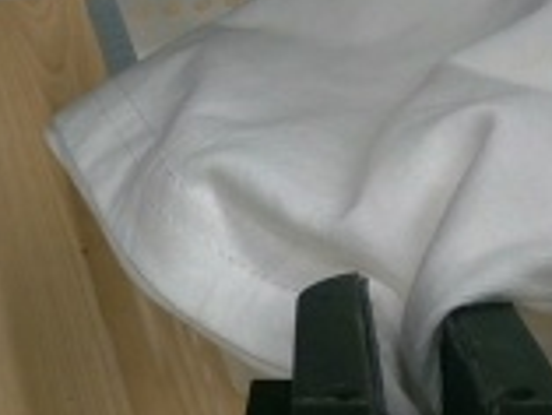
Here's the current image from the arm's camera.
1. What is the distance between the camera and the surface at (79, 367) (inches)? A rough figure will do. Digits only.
11
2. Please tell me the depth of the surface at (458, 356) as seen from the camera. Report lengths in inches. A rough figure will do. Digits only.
3
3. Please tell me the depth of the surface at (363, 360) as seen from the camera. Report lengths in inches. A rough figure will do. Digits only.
3
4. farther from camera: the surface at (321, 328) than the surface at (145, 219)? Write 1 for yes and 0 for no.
0
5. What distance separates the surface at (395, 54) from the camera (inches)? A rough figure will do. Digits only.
5
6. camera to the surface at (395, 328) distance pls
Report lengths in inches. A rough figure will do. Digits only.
4
